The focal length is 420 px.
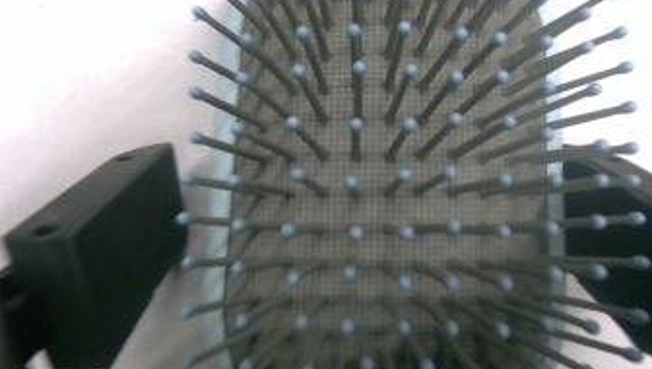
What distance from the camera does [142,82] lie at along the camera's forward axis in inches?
3.95

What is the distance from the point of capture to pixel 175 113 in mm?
100

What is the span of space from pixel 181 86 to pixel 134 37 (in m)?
0.02

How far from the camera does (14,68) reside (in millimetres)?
100

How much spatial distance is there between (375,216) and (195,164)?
46 millimetres

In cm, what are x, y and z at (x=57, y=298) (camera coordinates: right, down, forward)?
(-3.5, 1.5, 5.6)

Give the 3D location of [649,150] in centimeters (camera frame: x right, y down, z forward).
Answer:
(8.0, -0.8, 10.0)

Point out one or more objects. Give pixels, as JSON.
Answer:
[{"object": "hairbrush", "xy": [391, 199]}]

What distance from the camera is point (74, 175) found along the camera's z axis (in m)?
0.10

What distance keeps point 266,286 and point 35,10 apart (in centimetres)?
8.6

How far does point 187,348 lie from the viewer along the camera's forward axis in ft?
0.31

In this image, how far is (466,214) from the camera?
7.6 centimetres

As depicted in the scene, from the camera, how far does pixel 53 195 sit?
0.318 feet

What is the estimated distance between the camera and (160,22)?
102 millimetres

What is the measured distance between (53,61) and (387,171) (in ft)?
0.27
